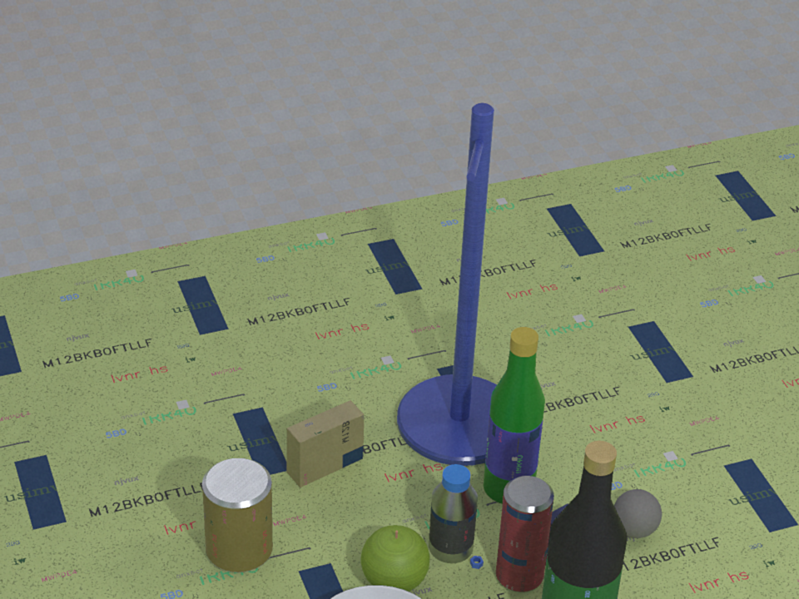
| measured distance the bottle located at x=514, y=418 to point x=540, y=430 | 0.05 metres. |
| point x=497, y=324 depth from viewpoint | 2.31 metres. |
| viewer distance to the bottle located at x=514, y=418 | 1.98 metres. |
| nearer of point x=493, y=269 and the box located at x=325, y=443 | The box located at x=325, y=443. |
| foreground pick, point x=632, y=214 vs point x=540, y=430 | Point x=540, y=430. |
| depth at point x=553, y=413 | 2.19 metres. |
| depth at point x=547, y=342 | 2.28 metres. |
